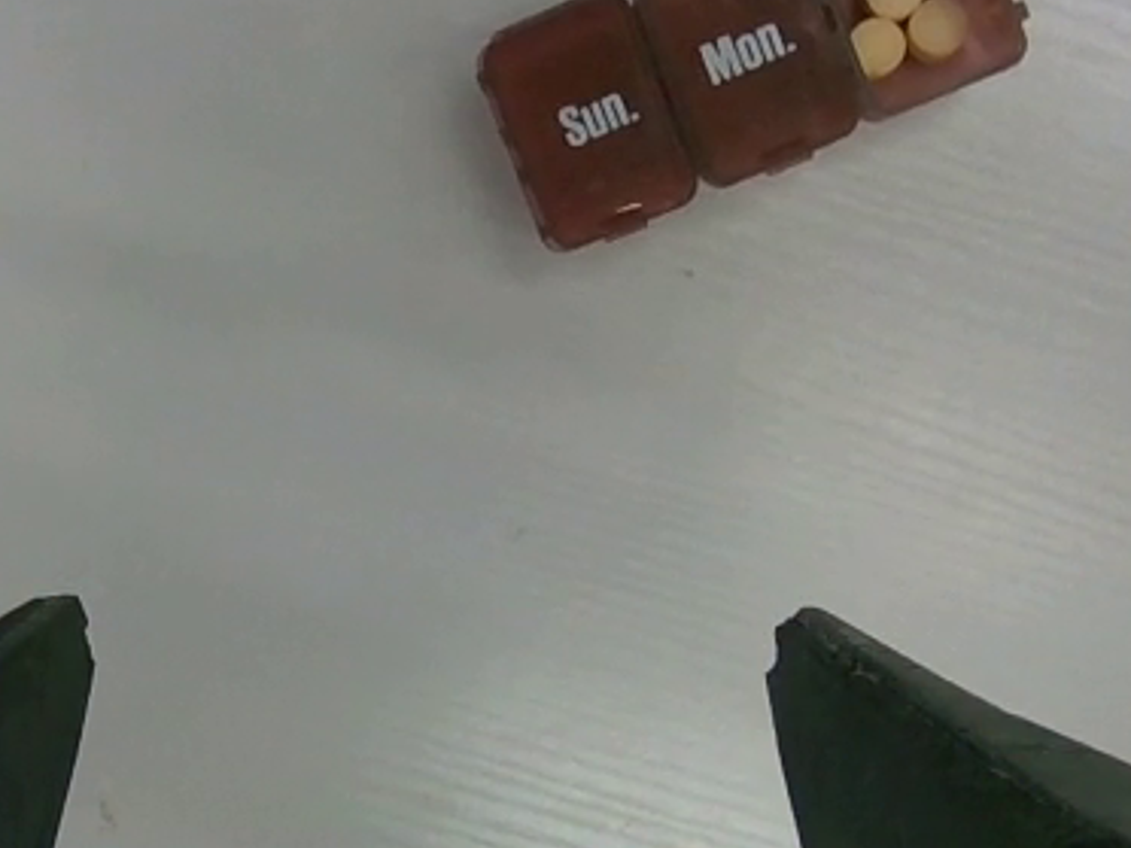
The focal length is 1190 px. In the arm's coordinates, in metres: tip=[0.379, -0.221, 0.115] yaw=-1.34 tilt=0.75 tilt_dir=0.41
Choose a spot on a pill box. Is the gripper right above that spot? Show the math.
Pill box: at (746, 16)
Spot straight below the gripper: (506, 518)
Offset right in the image ~ 0.044 m
Offset up in the image ~ 0.090 m
Image right, in the arm's axes = (cos(yaw), sin(yaw)) = (cos(-1.34), sin(-1.34)) = (0.229, -0.973)
Image up, in the arm's axes = (-sin(yaw), cos(yaw)) = (0.973, 0.229)
Move = offset right * image right + offset up * image up = 0.044 * (0.229, -0.973) + 0.090 * (0.973, 0.229) = (0.098, -0.022) m
New position = tip + move = (0.379, -0.221) + (0.098, -0.022) = (0.477, -0.243) m
Distance to move = sqrt(0.098**2 + (-0.022)**2) = 0.100 m
Lined up (within 0.02 m)? 0.100 >= 0.02, so no
